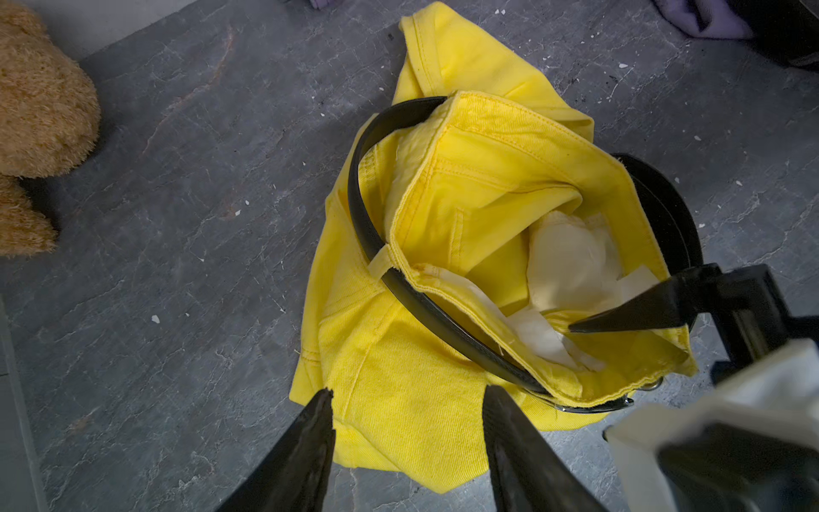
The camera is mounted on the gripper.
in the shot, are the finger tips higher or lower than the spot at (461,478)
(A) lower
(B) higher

B

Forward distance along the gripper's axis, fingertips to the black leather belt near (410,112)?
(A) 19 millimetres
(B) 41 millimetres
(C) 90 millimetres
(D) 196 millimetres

D

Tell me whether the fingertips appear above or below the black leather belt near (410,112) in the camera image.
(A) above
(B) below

B

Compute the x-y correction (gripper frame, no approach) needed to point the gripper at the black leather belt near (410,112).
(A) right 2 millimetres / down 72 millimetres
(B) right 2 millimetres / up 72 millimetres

B

